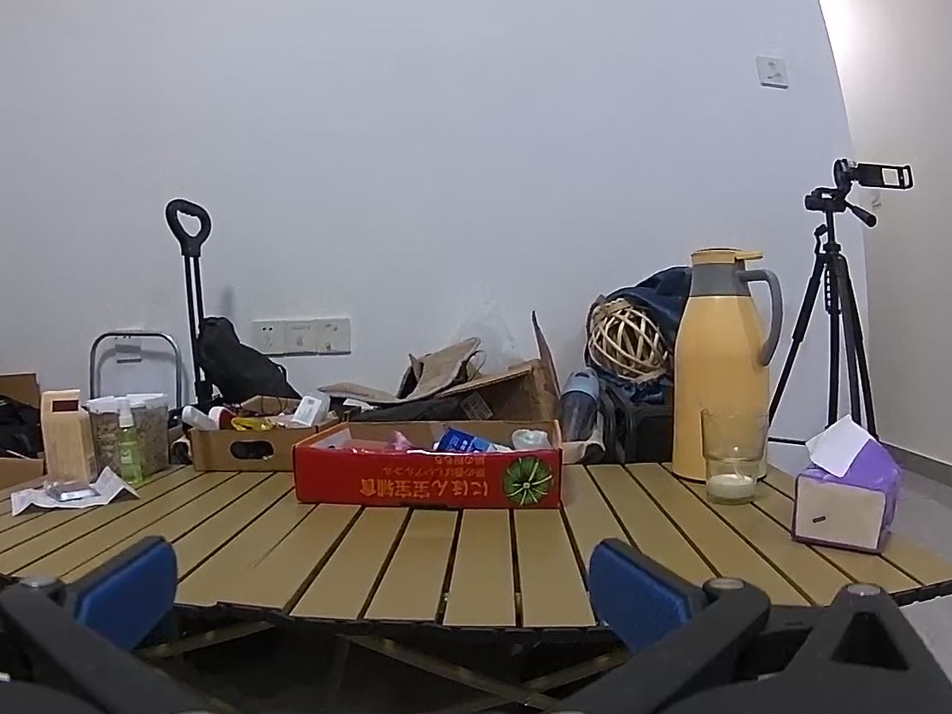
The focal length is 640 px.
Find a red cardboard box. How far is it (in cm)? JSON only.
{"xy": [429, 471], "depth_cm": 72.8}
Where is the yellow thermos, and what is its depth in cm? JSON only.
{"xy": [723, 363], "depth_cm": 73.0}
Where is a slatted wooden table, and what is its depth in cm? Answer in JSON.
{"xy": [470, 555], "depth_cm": 57.6}
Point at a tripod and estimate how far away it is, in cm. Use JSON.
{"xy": [832, 307], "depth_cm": 108.5}
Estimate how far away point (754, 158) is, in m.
1.331
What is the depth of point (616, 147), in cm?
139.2
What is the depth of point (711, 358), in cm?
74.0
